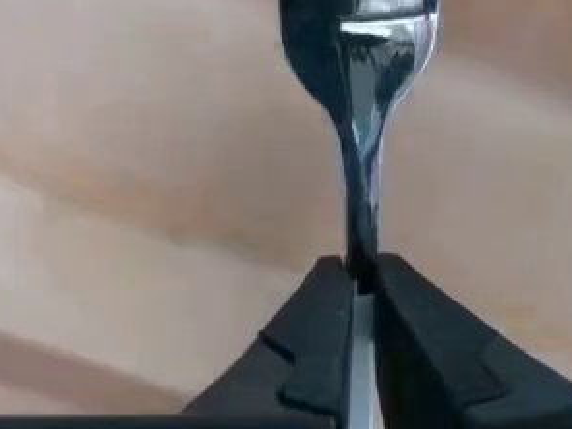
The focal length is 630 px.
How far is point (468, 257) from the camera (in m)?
0.136
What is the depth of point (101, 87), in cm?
12.8
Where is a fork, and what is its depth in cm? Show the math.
Pixel: (360, 2)
Edges: (282, 43), (426, 61)
Span in the image = sqrt((426 - 282)^2 + (61 - 43)^2) = 145 px
True span: about 2.5 cm
Depth = focal length * true span / span in the image = 630 * 2.5 / 145 = 10.9 cm
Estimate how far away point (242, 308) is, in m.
0.139
